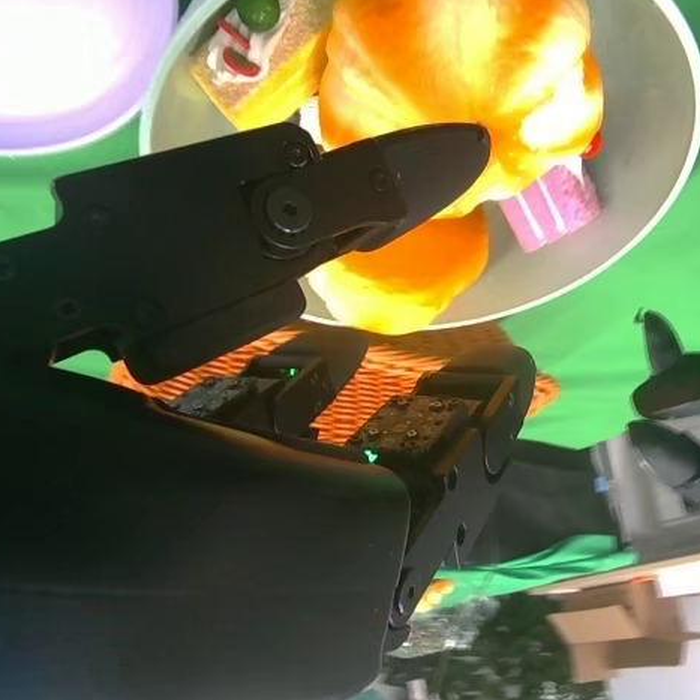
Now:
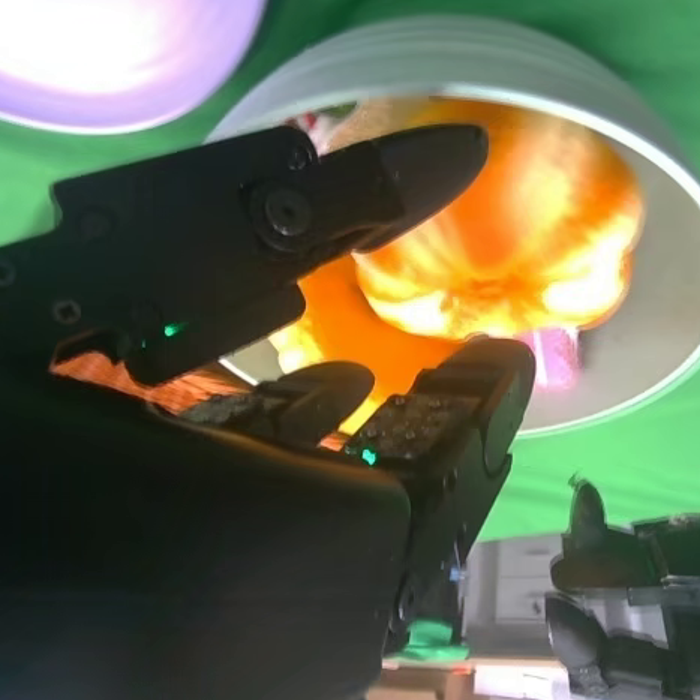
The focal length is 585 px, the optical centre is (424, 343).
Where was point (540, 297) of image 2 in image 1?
[519, 138]
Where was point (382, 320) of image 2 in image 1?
hidden
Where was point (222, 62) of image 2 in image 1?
[166, 38]
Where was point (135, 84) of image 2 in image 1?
[109, 91]
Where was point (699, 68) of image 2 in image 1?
out of view
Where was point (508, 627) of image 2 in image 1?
[675, 528]
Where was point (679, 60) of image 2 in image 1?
out of view
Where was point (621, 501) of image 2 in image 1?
out of view
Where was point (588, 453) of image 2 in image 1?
[674, 313]
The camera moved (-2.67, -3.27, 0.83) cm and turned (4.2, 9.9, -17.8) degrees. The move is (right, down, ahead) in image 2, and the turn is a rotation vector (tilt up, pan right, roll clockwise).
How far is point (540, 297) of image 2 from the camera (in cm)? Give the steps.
Same point in image 1: (519, 138)
Lens distortion: small
Corrected for the turn = (519, 138) rotated by (-4.2, -9.9, 17.8) degrees = (467, 210)
Shift in y = 210 - 297 = -87 px
Pixels from centre = 210 - 343 = -133 px
Depth = (focal length * move down - pixels from centre * move ahead) / shift = (585 * (-3.27) - (-133) * 0.83) / (-87) = (-1912.95 - (-110.39)) / (-87) = -1802.56 / (-87) = 20.7 cm
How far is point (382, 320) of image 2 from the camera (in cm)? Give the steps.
Same point in image 1: hidden, so can't triangulate
Estimated depth ≈ 24.1 cm
